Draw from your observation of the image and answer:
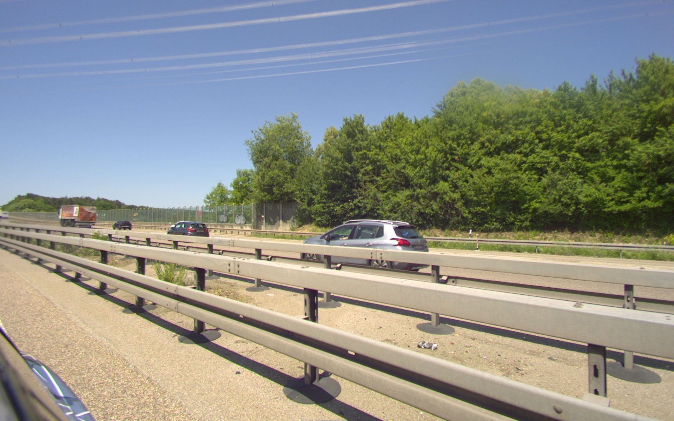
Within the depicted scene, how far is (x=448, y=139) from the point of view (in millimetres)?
29929

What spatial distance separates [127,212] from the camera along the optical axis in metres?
68.8

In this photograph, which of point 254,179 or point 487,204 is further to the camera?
point 254,179

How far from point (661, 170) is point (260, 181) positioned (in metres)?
34.4

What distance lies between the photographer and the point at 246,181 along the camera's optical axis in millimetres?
47009

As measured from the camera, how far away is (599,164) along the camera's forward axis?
76.9 ft

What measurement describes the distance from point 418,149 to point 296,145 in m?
15.2

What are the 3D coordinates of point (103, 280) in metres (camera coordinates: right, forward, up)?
(-5.40, 8.26, -1.64)

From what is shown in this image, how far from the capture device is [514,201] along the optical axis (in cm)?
2695

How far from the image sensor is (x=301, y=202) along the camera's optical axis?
39.3m

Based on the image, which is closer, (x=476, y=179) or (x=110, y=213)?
(x=476, y=179)

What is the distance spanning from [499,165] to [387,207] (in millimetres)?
9692

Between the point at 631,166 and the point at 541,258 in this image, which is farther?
the point at 631,166

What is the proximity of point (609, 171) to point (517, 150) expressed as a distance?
951 cm

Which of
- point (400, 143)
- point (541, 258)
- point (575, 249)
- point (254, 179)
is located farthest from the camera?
point (254, 179)

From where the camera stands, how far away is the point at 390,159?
3359 cm

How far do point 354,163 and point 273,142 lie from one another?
535 inches

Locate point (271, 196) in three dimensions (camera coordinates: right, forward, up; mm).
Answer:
(-7189, 41597, 1453)

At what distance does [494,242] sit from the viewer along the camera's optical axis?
7.32 m

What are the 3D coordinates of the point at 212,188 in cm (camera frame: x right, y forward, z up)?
(-1800, 5289, 298)

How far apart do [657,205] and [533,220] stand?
6.74 meters

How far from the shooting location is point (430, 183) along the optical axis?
30149 millimetres

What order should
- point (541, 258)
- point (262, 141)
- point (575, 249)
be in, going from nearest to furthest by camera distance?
point (541, 258)
point (575, 249)
point (262, 141)
